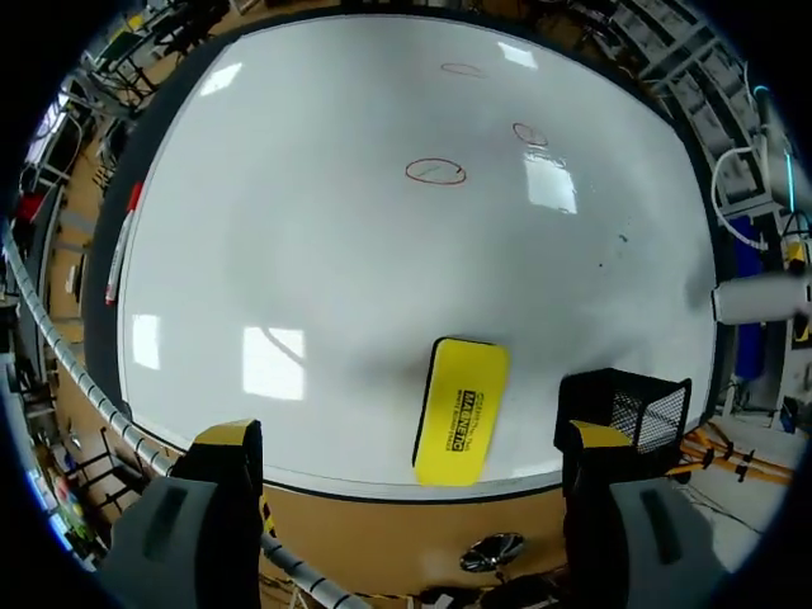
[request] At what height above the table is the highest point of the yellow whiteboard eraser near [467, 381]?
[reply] 27 mm.
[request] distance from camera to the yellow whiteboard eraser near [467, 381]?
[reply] 169 mm.
